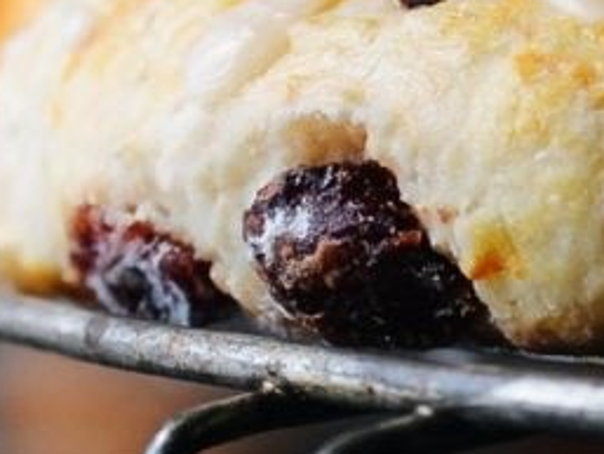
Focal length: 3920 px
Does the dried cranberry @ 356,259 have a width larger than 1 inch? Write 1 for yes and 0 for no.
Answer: 0
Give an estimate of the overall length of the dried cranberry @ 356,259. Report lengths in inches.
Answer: 0.7 inches.
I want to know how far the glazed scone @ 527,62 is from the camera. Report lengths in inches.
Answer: 10.3 inches.
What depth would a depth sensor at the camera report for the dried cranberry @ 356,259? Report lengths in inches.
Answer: 10.4 inches.
